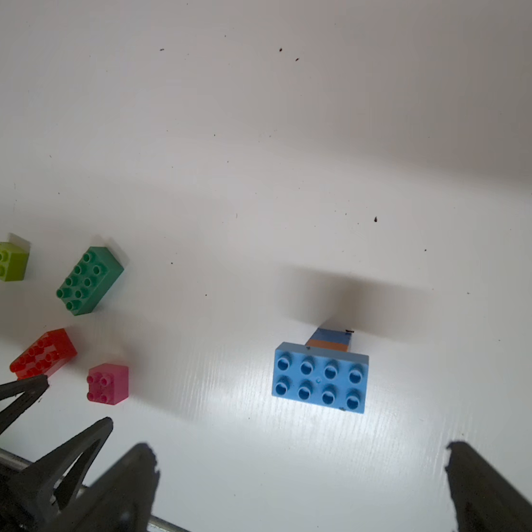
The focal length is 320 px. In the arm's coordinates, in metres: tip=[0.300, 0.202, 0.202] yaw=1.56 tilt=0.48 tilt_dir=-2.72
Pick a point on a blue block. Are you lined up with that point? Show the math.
Blue block: at (319, 376)
Where the gripper would land: (332, 360)
Error right in the image ≈ -0.009 m
Error up in the image ≈ -0.011 m
Image right, in the arm's axes = (cos(yaw), sin(yaw)) = (cos(1.56), sin(1.56)) = (0.011, 1.000)
Image up, in the arm's axes = (-sin(yaw), cos(yaw)) = (-1.000, 0.011)
Move = error right × image right + error up × image up = -0.009 × (0.011, 1.000) + (-0.011) × (-1.000, 0.011) = (0.011, -0.009) m
New position = tip + move = (0.300, 0.202) + (0.011, -0.009) = (0.311, 0.193) m
Distance to move = √(0.011² + (-0.009)²) = 0.014 m
Lined up (within 0.02 m)? 0.014 < 0.02, so yes
